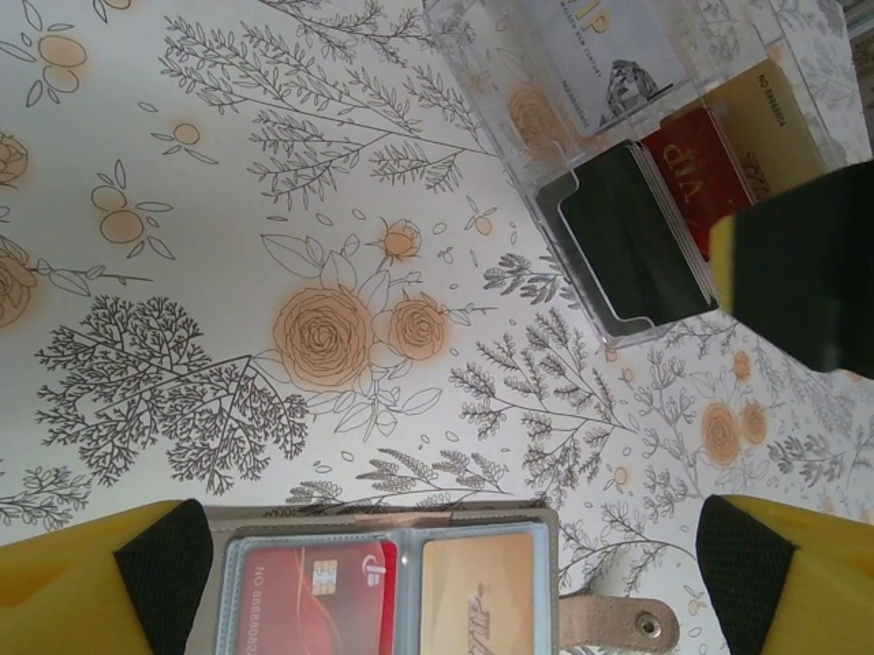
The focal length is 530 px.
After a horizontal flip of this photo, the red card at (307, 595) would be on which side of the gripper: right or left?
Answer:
Right
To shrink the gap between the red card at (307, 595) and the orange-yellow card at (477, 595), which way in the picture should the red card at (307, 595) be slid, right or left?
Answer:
Right
